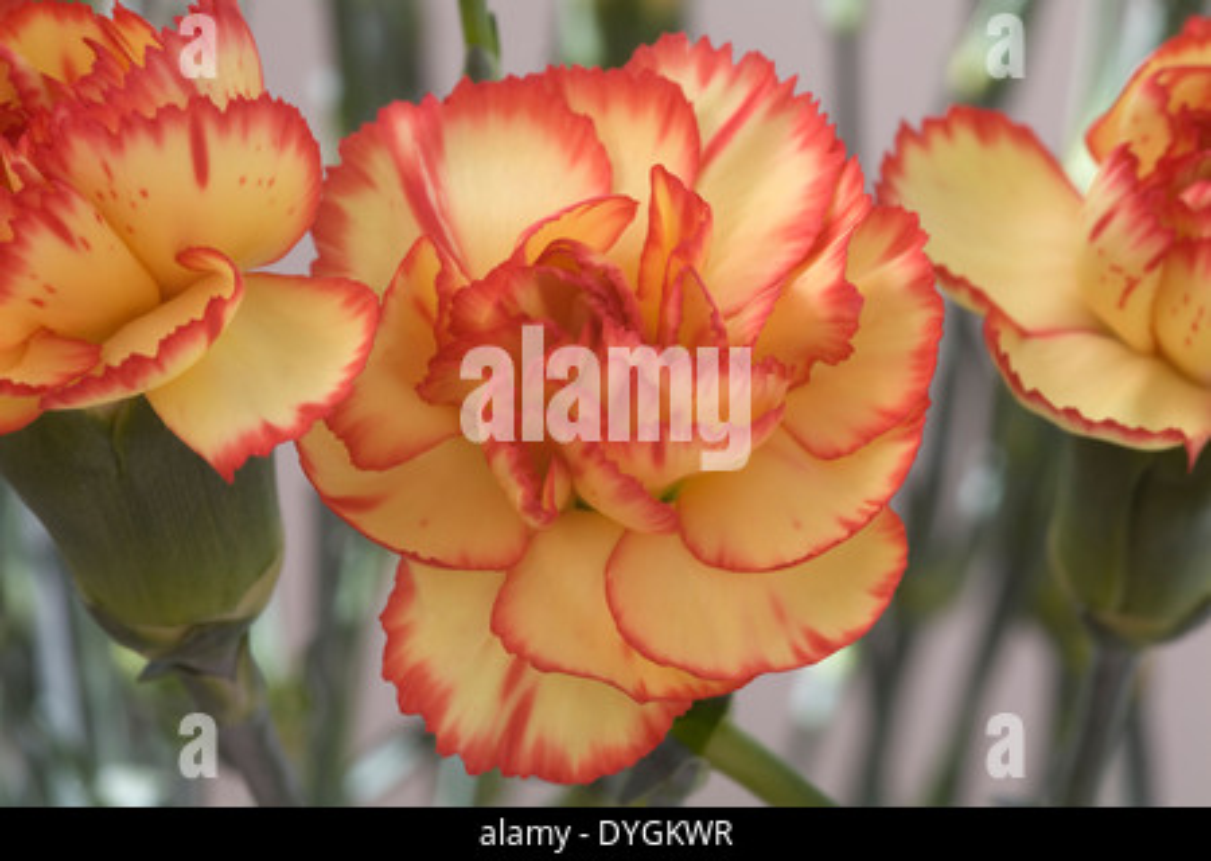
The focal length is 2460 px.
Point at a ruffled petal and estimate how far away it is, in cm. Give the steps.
Pixel: (504, 687)
Opposite edges: (383, 612), (628, 765)
Size in pixels = sqrt((628 - 383)^2 + (765 - 612)^2) = 289 px
Physical size ≈ 2.3 cm
Depth = focal length * physical size / size in pixels = 2460 * 2.3 / 289 = 19.6 cm
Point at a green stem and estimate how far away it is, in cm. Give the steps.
Pixel: (1099, 722)
Opposite edges: (1072, 805), (1120, 641)
Size in pixels = sqrt((1120 - 1072)^2 + (805 - 641)^2) = 171 px
Physical size ≈ 1.8 cm
Depth = focal length * physical size / size in pixels = 2460 * 1.8 / 171 = 25.9 cm
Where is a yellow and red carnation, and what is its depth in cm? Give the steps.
Pixel: (639, 509)
Opposite edges: (574, 778), (671, 36)
Size in pixels = sqrt((671 - 574)^2 + (778 - 36)^2) = 748 px
Physical size ≈ 6.0 cm
Depth = focal length * physical size / size in pixels = 2460 * 6.0 / 748 = 19.7 cm
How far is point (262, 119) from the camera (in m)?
0.186
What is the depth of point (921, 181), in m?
0.232
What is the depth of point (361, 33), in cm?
34.7
